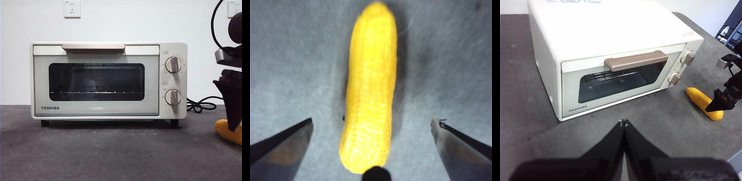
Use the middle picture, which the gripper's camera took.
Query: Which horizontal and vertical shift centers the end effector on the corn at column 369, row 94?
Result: 0.1 inches left / 0.9 inches up
